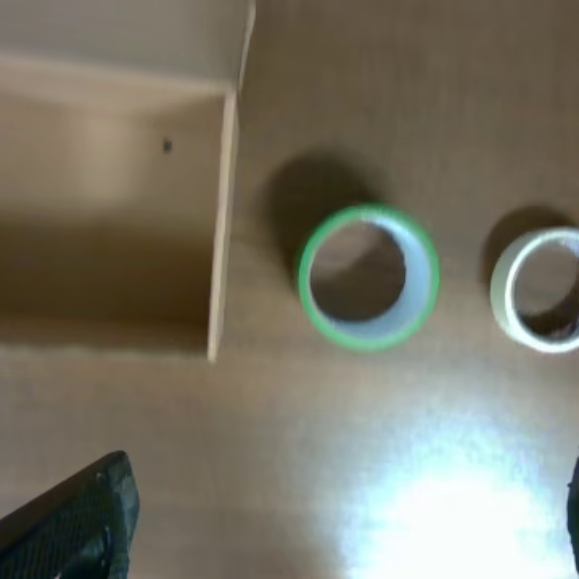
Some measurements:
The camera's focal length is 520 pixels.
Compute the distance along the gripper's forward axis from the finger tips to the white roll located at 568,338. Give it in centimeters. 27.6 cm
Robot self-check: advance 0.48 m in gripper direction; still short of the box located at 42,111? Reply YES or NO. NO
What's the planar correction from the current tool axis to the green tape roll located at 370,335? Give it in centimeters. right by 1.0 cm, then down by 9.8 cm
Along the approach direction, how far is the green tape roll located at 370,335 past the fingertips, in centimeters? 22.5 cm
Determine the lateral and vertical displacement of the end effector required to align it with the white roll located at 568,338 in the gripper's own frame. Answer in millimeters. right by 162 mm, then down by 129 mm
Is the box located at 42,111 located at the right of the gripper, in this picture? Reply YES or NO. NO
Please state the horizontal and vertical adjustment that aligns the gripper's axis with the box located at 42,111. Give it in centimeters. left by 19.5 cm, then up by 3.7 cm
